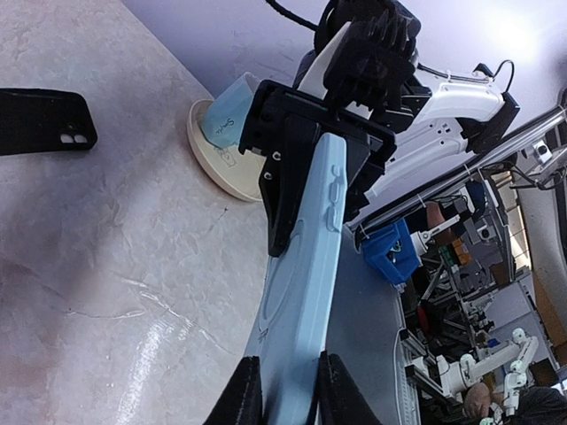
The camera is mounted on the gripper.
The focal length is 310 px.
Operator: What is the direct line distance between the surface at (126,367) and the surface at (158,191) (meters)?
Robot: Around 0.201 m, point to point.
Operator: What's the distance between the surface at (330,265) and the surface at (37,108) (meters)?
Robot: Best guess: 0.317 m.
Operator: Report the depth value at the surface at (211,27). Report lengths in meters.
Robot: I'd say 0.560 m.
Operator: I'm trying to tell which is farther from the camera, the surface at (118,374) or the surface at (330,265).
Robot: The surface at (118,374) is more distant.
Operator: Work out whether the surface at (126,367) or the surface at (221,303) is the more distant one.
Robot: The surface at (221,303).
